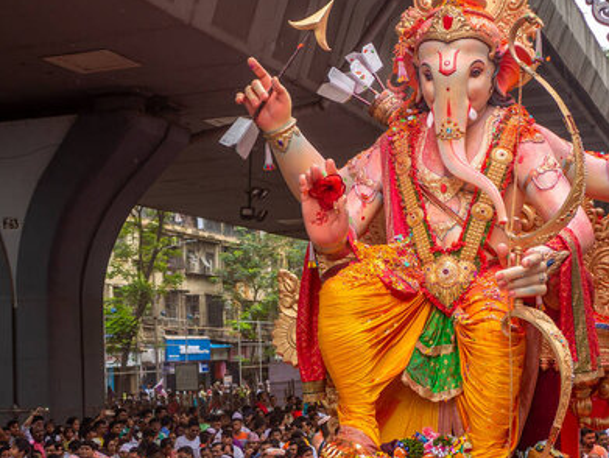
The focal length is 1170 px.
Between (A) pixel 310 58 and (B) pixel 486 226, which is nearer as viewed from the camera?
(B) pixel 486 226

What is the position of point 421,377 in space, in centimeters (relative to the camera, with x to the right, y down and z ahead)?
(76, 96, 761)

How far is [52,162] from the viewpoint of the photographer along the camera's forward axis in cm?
1440

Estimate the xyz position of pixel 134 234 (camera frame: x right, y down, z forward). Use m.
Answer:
(-5.35, 0.17, 36.79)

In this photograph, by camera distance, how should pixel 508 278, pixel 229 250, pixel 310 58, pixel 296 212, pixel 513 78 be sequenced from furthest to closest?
pixel 229 250 > pixel 296 212 > pixel 310 58 > pixel 513 78 > pixel 508 278

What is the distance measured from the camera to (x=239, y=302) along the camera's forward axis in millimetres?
40571

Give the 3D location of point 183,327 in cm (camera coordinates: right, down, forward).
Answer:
(-453, 368, 4353)

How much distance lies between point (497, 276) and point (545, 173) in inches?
49.1

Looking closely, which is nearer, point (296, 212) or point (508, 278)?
point (508, 278)

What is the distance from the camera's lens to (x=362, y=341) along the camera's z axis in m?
7.56

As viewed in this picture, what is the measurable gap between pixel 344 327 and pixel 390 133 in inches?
62.8

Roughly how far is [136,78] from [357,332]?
625 centimetres

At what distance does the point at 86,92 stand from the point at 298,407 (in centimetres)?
846

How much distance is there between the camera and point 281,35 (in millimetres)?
12446

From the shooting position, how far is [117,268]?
3073 centimetres

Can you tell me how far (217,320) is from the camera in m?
46.6

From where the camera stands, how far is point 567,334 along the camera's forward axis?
7.46 m

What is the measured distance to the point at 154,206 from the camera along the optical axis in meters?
22.5

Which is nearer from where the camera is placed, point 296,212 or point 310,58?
point 310,58

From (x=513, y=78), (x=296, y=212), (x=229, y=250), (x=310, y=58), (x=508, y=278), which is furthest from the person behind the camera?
(x=229, y=250)

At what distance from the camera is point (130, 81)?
13.1 meters

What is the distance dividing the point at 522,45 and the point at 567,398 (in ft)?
8.47

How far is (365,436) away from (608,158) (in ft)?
8.11
